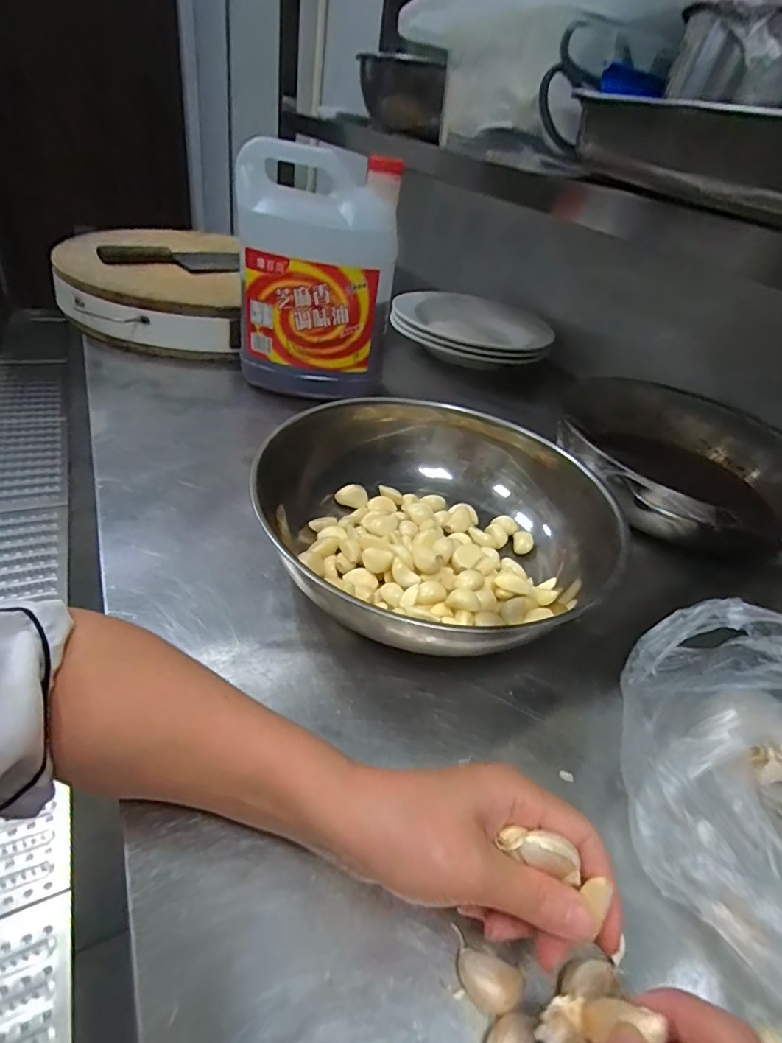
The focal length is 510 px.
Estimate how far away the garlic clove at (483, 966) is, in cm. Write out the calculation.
Endpoints: (453, 923), (516, 1010)
Real span ~ 5.2 cm
Span in the image = sqrt((516 - 453)**2 + (1010 - 923)**2) = 107 px
Depth = focal length * real span / span in the image = 510 * 5.2 / 107 = 24.8 cm
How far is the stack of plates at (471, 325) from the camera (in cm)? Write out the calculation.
Endpoints: (390, 312), (551, 348)
Real span ~ 30.8 cm
Span in the image = sqrt((551 - 390)**2 + (348 - 312)**2) = 165 px
Depth = focal length * real span / span in the image = 510 * 30.8 / 165 = 95.2 cm
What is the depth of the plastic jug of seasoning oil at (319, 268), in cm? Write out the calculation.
Endpoints: (319, 145), (308, 398)
Real span ~ 33.1 cm
Span in the image = sqrt((319 - 308)**2 + (398 - 145)**2) = 253 px
Depth = focal length * real span / span in the image = 510 * 33.1 / 253 = 66.7 cm
